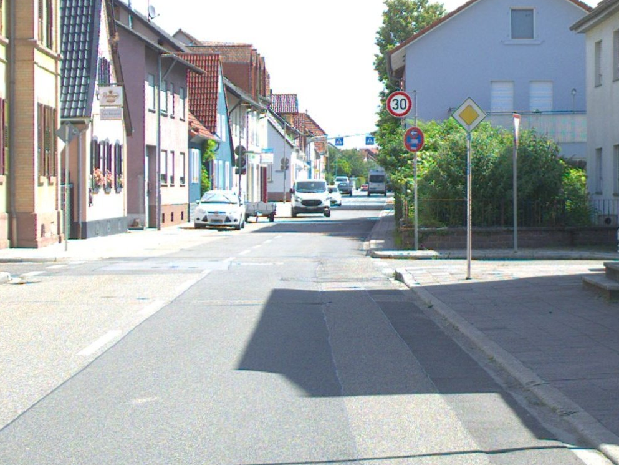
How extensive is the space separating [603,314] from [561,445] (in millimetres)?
11636

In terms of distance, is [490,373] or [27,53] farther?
[27,53]

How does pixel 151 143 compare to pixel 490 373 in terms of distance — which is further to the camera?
pixel 151 143

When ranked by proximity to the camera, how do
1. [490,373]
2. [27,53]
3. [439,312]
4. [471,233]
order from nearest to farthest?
1. [490,373]
2. [439,312]
3. [471,233]
4. [27,53]

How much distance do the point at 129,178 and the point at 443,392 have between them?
52801mm

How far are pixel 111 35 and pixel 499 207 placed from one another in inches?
767

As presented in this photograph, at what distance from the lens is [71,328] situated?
22721 millimetres

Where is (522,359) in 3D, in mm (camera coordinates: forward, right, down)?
(18370, 1828, 1085)

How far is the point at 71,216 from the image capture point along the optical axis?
2234 inches

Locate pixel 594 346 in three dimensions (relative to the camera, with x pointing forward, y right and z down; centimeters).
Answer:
(1957, 261, 104)

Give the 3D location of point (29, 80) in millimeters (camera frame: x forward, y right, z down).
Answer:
(52768, -6906, -3728)

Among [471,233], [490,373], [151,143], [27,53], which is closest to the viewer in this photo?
[490,373]

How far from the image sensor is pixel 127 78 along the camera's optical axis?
68889mm

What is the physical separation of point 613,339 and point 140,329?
17.4 ft

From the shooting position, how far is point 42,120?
52866mm

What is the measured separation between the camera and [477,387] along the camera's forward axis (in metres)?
16.2

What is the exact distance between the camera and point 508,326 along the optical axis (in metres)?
22.5

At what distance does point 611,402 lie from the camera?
14.7m

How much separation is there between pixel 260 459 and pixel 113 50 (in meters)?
54.1

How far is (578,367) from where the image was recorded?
57.5 ft

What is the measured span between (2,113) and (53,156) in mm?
4024

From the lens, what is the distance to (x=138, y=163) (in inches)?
2764

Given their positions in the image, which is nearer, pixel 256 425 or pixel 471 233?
pixel 256 425
